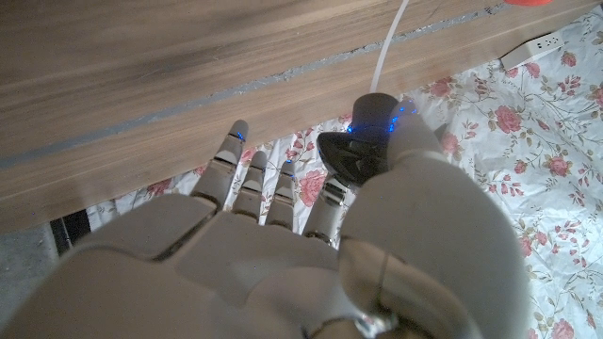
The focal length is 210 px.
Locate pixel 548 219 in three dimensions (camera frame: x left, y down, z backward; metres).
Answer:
(-0.651, 0.106, -0.563)

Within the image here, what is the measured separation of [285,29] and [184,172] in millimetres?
396

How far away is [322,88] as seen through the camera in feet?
1.180

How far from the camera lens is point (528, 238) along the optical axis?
55.6 centimetres

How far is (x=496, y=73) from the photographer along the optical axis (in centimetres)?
67.0

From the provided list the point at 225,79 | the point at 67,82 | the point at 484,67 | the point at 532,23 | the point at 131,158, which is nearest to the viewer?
the point at 67,82

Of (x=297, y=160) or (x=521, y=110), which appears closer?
(x=297, y=160)

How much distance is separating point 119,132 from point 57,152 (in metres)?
0.064

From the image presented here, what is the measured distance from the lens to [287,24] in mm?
201

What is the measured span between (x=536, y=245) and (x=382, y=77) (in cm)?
59.3

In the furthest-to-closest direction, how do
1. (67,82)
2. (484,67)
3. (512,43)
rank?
(484,67), (512,43), (67,82)

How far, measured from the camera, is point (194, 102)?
0.829 ft

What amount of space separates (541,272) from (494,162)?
291mm

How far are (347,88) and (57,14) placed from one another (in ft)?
1.210

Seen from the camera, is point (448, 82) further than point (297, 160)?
Yes

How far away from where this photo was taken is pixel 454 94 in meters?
0.614

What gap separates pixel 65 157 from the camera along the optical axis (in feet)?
0.826

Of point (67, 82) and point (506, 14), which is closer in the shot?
point (67, 82)

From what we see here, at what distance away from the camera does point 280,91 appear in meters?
0.314

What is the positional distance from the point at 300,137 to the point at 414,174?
0.491 meters

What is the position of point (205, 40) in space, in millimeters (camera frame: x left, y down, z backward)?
(85, -108, -180)

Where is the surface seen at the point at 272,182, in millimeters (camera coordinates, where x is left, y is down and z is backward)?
(81, 12, -522)

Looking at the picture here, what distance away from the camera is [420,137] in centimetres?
8.9
